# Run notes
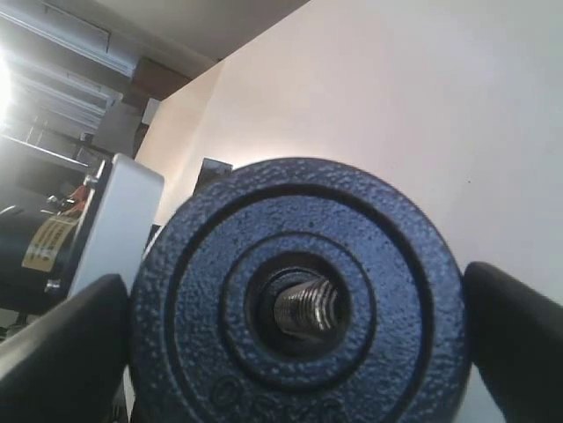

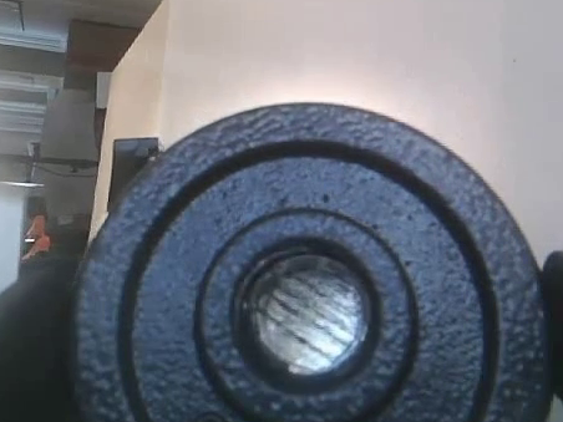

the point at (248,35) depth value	0.613 m.
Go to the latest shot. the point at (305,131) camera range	0.100 m.
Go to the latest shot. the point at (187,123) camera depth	0.826 m.
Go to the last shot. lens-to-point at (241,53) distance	0.624 m.
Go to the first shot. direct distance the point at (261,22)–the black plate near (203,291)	1.702 m.
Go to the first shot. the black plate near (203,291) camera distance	0.096 m.
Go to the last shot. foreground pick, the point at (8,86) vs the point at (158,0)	The point at (158,0).
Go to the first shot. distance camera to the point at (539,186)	0.234 m.
